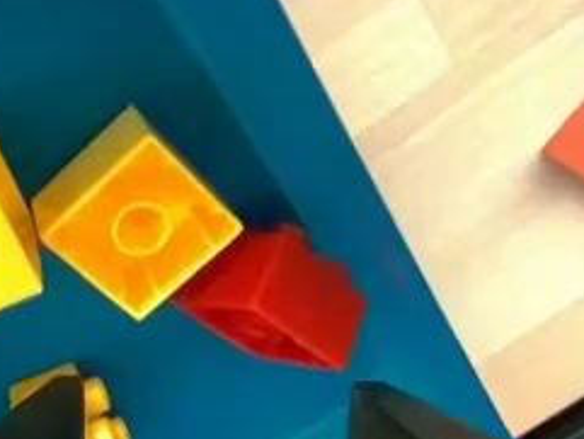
the point at (333, 428) distance from viewpoint (cm)	24
estimated depth of the point at (444, 372) (cm)	18
nearer to lens (the point at (122, 367) / the point at (15, 76))	point at (15, 76)
